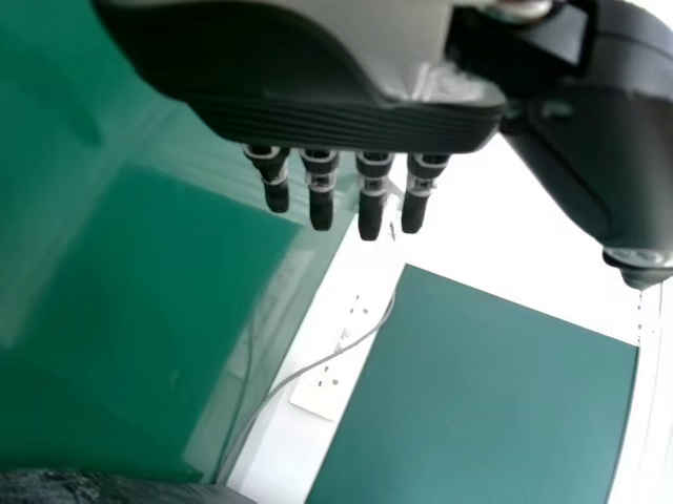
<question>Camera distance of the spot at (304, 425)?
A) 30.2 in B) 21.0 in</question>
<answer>B</answer>
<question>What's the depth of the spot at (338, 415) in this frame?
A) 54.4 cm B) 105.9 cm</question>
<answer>A</answer>
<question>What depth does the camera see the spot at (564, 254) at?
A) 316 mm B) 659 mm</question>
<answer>B</answer>
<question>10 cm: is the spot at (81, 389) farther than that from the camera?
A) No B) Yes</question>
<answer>B</answer>
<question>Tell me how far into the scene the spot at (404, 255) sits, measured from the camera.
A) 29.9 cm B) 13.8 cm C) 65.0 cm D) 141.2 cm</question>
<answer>C</answer>
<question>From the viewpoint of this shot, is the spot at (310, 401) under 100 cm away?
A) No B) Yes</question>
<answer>B</answer>
